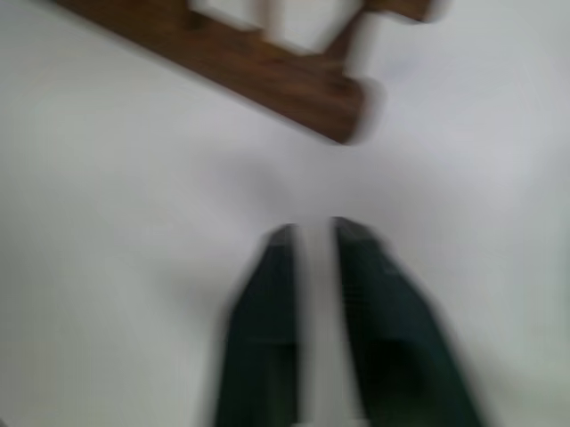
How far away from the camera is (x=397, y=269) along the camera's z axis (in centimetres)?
7.3

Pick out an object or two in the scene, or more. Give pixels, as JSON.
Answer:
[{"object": "rack", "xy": [257, 76]}]

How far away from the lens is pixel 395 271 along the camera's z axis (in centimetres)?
7.2
